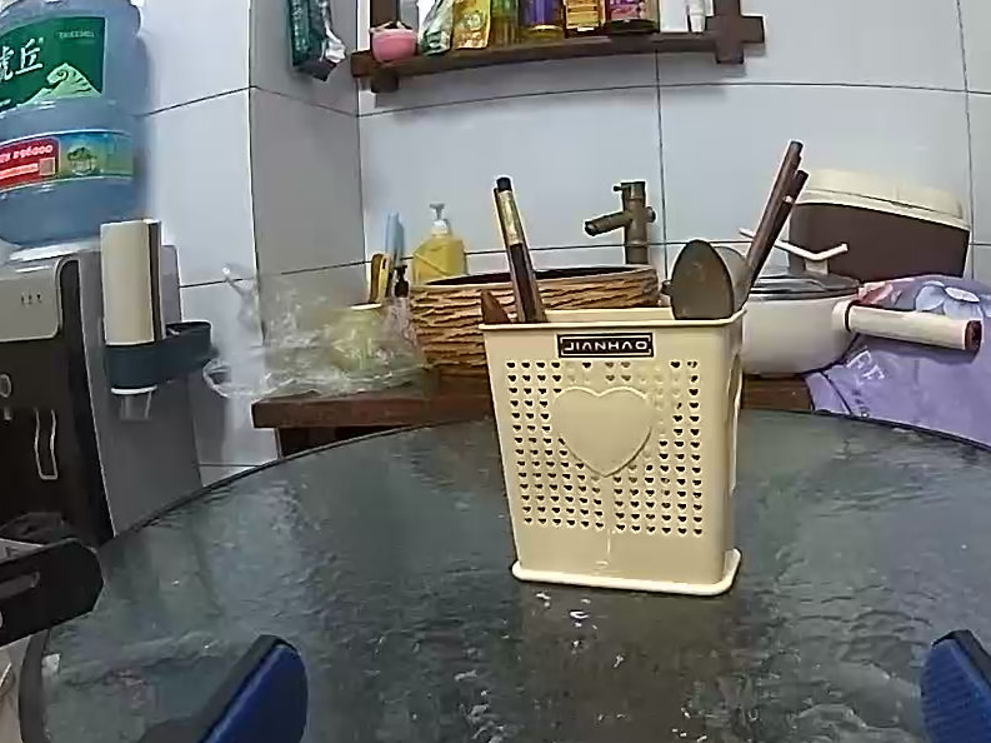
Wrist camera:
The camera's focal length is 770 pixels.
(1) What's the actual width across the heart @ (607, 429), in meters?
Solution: Just about 0.054m.
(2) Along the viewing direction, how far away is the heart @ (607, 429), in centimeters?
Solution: Around 42.2cm.
